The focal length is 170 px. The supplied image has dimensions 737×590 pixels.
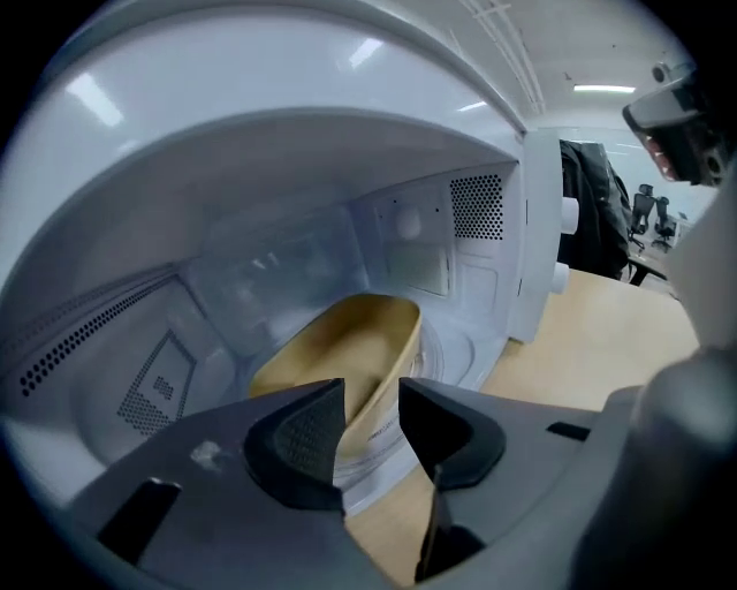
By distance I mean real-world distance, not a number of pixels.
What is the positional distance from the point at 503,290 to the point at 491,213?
76mm

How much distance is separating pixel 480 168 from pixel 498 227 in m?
0.05

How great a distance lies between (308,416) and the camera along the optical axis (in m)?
0.06

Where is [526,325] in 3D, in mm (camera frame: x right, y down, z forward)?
(187, 37, 165)

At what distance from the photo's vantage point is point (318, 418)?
0.07 meters

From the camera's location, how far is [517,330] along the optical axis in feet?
0.57

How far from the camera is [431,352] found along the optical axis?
0.18 meters

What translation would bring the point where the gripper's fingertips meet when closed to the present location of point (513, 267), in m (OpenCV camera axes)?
(0.124, -0.078, 0.024)

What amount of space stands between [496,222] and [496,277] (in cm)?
5.2

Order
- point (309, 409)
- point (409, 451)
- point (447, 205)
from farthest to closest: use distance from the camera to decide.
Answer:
point (447, 205) > point (409, 451) > point (309, 409)

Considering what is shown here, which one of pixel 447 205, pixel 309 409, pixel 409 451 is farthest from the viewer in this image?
pixel 447 205

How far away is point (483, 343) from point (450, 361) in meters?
0.05

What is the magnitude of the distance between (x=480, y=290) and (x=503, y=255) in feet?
0.15

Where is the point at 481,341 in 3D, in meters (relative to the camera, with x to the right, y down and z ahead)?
(0.130, 0.055, 0.178)

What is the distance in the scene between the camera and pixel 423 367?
16.9cm

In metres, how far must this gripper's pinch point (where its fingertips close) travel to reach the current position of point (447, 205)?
0.16

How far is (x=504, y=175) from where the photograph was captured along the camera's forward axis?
10.1cm

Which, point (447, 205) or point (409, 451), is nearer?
point (409, 451)

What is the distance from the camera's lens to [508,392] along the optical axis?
0.14m

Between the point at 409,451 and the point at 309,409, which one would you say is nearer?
the point at 309,409

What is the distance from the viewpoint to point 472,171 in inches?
4.65

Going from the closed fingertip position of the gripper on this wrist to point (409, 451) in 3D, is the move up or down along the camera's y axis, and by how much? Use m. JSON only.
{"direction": "down", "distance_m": 0.082}

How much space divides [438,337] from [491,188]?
0.532 feet

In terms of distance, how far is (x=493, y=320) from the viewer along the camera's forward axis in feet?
0.56

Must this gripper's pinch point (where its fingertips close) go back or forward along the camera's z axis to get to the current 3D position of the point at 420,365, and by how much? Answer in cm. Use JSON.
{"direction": "forward", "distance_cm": 6.1}

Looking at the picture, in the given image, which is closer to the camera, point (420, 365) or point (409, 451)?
point (409, 451)

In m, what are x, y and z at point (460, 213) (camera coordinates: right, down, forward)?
(0.086, -0.078, 0.147)
